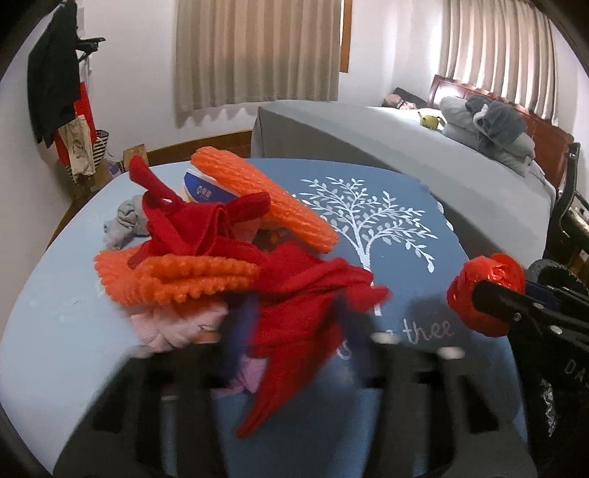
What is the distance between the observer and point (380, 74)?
2.077 m

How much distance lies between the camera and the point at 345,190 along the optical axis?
29.6 cm

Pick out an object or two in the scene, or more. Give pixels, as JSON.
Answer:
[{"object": "tabletop", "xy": [55, 313]}]

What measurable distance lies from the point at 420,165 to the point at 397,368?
0.667 m

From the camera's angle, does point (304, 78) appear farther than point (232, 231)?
Yes

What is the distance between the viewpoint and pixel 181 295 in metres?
0.090

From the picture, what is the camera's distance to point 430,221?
0.846 feet

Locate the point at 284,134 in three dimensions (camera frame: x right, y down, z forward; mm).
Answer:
(-71, -606, 1172)

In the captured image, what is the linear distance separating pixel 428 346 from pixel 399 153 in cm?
65.3

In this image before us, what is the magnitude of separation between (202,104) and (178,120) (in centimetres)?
26.6

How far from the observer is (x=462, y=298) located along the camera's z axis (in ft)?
0.379

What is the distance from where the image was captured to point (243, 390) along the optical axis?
0.111 meters

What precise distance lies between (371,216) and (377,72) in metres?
2.847

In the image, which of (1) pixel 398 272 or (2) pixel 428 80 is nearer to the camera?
(1) pixel 398 272

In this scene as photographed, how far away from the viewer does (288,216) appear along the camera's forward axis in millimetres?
161

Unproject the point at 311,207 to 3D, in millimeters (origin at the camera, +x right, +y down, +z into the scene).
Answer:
(17, -39, 261)

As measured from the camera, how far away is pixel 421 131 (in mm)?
1081

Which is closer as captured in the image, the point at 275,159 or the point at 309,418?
the point at 309,418
